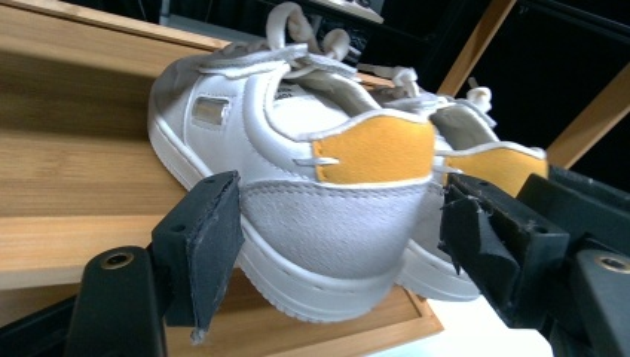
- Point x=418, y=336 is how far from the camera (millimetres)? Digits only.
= 345
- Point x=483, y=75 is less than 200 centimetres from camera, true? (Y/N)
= Y.
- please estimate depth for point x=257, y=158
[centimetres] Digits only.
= 9.9
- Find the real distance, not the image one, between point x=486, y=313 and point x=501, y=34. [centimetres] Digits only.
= 120.2
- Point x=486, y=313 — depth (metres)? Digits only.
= 0.417
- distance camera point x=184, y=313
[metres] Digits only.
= 0.070
